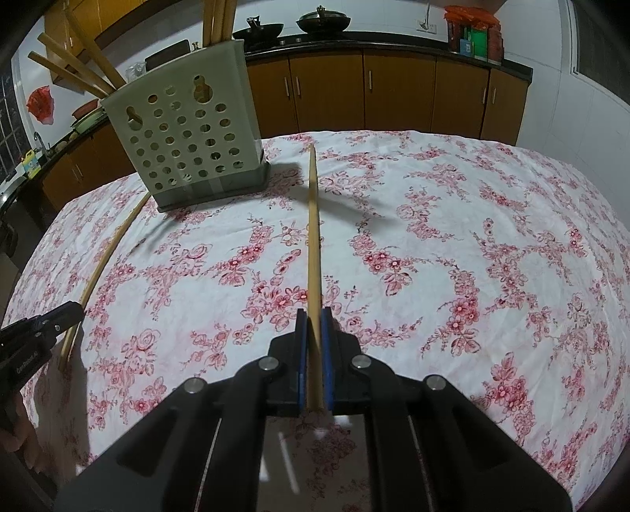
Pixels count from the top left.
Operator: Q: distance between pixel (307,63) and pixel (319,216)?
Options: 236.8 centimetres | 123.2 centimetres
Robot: 123.2 centimetres
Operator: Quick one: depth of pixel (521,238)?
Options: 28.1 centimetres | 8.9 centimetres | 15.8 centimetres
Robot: 15.8 centimetres
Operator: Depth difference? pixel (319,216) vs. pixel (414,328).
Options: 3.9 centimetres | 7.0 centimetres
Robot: 7.0 centimetres
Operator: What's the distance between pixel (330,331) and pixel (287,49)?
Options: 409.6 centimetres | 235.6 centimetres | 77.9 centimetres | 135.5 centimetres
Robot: 135.5 centimetres
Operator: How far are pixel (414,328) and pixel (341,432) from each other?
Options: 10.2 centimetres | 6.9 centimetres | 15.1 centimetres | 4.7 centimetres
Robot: 6.9 centimetres
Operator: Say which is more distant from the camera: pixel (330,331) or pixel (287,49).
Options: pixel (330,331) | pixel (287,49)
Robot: pixel (287,49)
